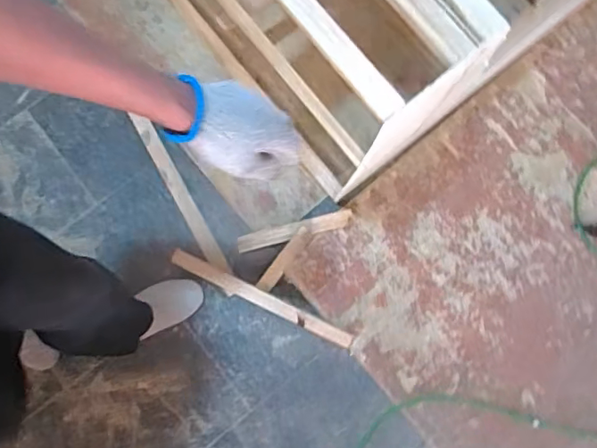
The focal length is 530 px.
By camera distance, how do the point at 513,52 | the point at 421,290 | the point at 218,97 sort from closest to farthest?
the point at 218,97 < the point at 513,52 < the point at 421,290

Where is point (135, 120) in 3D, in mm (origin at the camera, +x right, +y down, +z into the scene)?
(-381, -241, 1247)

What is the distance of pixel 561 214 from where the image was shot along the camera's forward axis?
1.244 meters

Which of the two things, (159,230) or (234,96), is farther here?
(159,230)

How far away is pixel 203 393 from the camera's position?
1.199 meters

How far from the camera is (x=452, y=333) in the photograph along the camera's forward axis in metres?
1.207

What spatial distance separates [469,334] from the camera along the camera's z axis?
3.966 ft

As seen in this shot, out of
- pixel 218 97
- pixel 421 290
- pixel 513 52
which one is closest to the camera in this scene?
pixel 218 97

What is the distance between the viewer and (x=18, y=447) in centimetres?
116.2

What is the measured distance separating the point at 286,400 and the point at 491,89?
0.873m

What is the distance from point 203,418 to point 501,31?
38.29 inches

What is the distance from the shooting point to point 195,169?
4.019 feet

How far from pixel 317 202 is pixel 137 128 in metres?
0.452

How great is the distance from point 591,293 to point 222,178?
2.905 ft

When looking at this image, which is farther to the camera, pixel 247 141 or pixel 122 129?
pixel 122 129

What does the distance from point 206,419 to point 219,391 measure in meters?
0.067

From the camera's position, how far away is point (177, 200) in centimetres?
124.2

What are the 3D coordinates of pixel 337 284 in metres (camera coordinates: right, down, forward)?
(0.090, 0.138, 1.225)

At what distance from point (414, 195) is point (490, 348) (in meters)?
0.386

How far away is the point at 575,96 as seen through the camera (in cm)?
127.1

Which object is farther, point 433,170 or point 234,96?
point 433,170

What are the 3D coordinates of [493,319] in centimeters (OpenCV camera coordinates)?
(44.3, 21.6, 121.6)

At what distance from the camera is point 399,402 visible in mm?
1194
